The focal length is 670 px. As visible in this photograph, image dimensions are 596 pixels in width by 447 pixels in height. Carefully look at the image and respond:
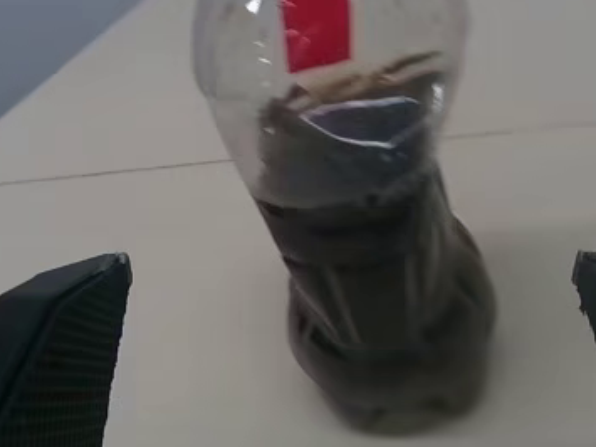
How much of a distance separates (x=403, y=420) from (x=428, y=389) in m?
0.016

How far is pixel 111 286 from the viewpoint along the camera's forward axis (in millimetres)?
95

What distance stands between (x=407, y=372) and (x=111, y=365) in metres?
0.099

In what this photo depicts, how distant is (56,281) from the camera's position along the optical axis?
0.083 meters

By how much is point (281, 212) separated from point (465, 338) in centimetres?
6.4

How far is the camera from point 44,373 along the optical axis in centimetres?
7.0

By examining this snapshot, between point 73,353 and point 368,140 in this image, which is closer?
point 73,353

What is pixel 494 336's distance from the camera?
204 millimetres

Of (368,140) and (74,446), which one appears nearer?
(74,446)

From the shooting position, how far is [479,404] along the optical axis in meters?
0.186

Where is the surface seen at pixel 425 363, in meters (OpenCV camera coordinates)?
(0.033, 0.036, 0.173)

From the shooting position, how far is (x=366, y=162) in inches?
5.50

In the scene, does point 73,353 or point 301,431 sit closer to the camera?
point 73,353

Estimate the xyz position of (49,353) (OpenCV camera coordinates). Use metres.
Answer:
(-0.027, 0.014, 0.071)

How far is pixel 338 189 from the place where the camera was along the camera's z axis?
141 millimetres

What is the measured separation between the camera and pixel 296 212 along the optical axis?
0.477 feet

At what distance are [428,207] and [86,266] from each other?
85 millimetres

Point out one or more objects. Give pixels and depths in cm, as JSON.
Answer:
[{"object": "drink", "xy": [376, 293], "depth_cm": 15.7}]
